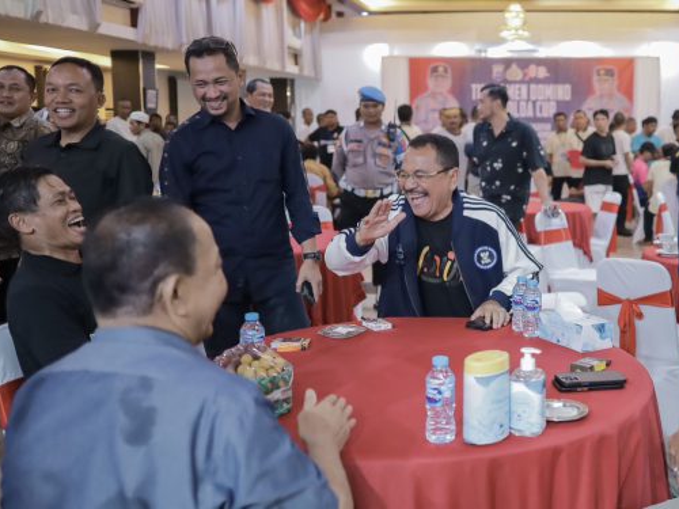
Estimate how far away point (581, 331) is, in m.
2.17
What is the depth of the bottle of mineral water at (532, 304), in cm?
235.5
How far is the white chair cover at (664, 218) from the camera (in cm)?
566.4
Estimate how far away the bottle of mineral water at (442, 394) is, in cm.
153.8
